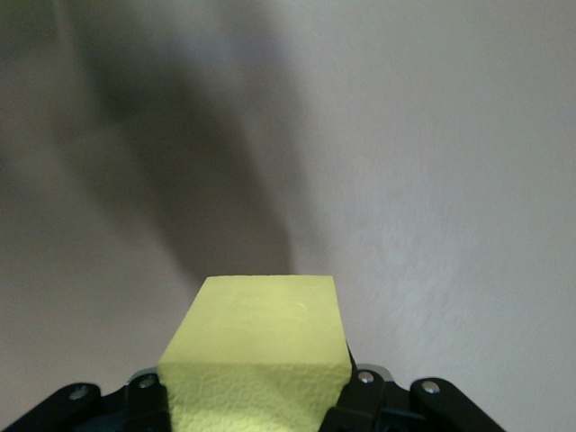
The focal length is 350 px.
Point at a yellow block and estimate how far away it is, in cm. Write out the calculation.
Location: (255, 360)
Opposite edges: (164, 353), (347, 353)
Span in pixels = 347 - 164 = 183 px
Physical span: about 5.9 cm
Distance = focal length * physical span / span in pixels = 350 * 5.9 / 183 = 11.3 cm
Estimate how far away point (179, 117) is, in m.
0.21
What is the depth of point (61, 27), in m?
0.21
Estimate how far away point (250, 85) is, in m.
0.21
